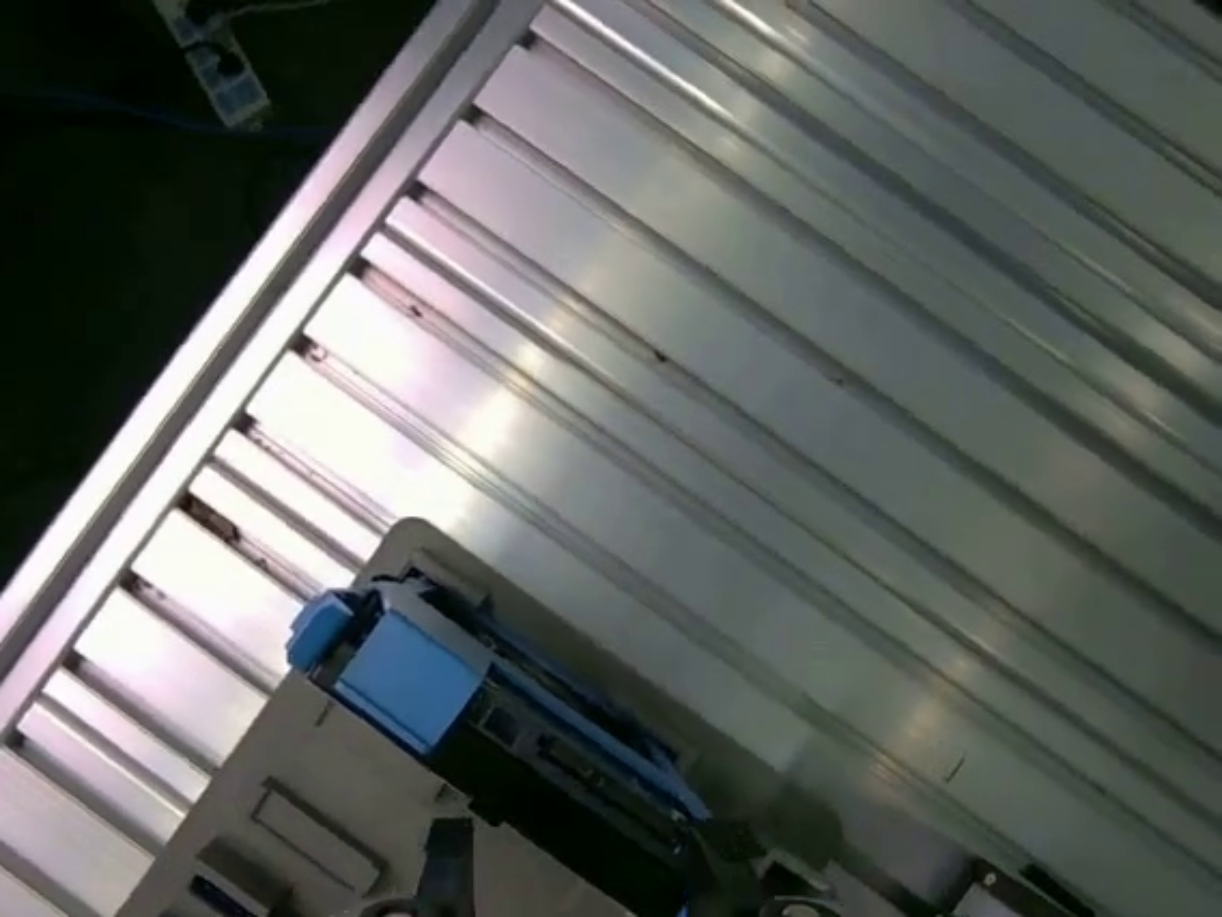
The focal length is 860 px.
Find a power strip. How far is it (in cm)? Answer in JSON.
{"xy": [239, 97], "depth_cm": 117.8}
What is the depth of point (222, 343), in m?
0.351
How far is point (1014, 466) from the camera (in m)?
0.350
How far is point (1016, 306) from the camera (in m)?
0.352
